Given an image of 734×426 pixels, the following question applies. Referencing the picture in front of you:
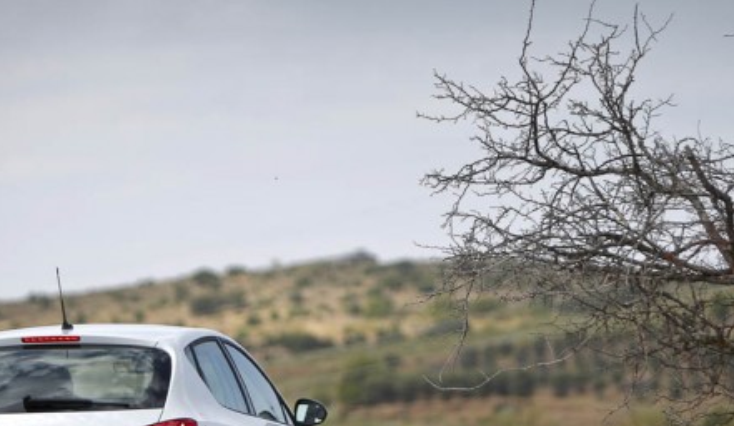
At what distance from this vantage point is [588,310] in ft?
59.4

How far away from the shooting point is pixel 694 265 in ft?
59.5

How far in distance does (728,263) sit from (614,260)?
59 centimetres

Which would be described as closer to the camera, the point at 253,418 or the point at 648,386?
the point at 648,386

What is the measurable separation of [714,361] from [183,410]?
142 inches

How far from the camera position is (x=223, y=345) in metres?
23.7

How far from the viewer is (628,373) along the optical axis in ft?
69.1

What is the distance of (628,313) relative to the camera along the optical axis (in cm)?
1807

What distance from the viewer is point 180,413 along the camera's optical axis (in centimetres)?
2050

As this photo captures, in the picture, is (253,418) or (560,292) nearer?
(560,292)

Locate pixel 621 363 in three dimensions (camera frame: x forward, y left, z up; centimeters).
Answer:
(1862, -134, -79)

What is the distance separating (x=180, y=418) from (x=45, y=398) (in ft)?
2.81

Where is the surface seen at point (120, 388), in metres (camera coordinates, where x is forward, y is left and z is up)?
(20.89, 1.45, -1.03)

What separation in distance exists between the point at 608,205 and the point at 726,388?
1.24 m

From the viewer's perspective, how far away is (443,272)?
1885 cm

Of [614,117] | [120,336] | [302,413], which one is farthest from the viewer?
[302,413]

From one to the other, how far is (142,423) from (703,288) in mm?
3630

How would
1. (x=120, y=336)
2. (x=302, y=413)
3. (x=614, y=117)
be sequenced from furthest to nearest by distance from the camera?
(x=302, y=413)
(x=120, y=336)
(x=614, y=117)

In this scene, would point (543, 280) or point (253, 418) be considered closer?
point (543, 280)

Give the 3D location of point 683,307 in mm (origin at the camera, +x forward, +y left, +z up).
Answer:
(17955, -1599, -476)

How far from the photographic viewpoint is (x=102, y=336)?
21.3 metres

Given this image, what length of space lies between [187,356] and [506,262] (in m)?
3.78

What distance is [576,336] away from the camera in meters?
18.5
